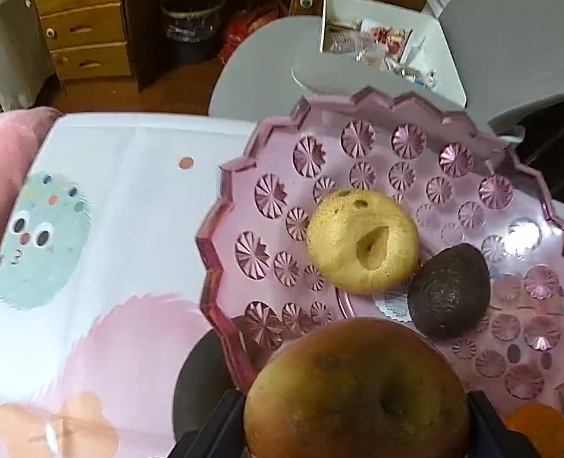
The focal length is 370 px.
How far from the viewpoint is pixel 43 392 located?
20.5cm

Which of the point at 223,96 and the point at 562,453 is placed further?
the point at 223,96

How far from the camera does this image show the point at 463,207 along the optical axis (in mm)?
278

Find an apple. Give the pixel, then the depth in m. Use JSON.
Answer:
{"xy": [353, 418], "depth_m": 0.077}

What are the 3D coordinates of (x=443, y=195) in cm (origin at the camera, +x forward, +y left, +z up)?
(28.2, -13.1, 3.1)

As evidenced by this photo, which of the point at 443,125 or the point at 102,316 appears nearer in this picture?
the point at 102,316

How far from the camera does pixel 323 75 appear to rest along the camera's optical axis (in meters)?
0.329

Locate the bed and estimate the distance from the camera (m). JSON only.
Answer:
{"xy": [55, 317], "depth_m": 0.230}

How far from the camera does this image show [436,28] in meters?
0.646

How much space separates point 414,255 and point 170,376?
17.8 cm

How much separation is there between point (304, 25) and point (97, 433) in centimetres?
80.8

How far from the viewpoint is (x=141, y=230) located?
0.267 metres

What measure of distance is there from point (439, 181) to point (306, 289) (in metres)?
0.144

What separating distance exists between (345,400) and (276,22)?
2.709 ft

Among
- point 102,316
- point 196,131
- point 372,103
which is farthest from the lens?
point 196,131

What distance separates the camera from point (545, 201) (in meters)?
0.242

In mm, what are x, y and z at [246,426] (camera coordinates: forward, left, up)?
(92, 12, -54)

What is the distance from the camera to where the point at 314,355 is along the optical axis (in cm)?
9.0

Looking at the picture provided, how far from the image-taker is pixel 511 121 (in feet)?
1.356
